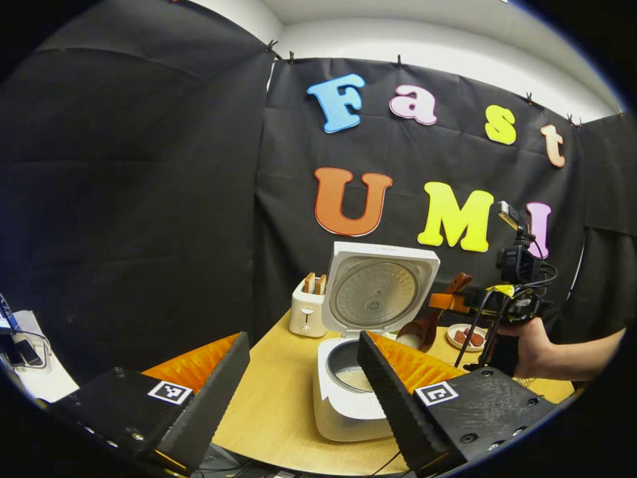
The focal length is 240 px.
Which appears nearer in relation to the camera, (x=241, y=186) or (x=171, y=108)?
(x=171, y=108)

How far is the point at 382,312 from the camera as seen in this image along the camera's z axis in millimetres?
470

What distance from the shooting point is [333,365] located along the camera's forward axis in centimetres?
40.0

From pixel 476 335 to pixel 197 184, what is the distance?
111.7 cm

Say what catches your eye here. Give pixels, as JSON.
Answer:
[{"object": "open rice cooker", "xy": [359, 378]}]

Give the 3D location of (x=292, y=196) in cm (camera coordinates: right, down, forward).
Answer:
(-10.0, -18.7, 89.5)

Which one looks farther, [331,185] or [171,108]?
[331,185]

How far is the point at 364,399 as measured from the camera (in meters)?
0.288

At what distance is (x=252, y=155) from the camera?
842 millimetres

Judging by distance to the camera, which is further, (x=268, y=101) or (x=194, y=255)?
(x=268, y=101)

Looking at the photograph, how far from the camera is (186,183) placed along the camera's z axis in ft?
2.075

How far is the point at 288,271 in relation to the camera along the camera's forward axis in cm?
95.1

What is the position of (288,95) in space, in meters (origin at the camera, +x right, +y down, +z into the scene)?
(-0.123, -0.699, 0.832)

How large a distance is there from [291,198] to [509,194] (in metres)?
0.951

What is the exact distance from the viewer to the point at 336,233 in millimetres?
905

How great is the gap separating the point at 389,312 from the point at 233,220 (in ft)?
2.121

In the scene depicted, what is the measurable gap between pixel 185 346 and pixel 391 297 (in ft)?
2.496

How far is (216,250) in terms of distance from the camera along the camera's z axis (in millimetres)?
787
